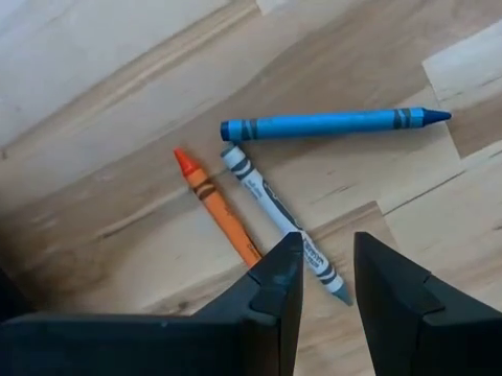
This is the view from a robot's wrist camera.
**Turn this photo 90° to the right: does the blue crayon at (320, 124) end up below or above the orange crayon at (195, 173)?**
below

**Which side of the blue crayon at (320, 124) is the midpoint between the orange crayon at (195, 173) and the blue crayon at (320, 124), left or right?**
left

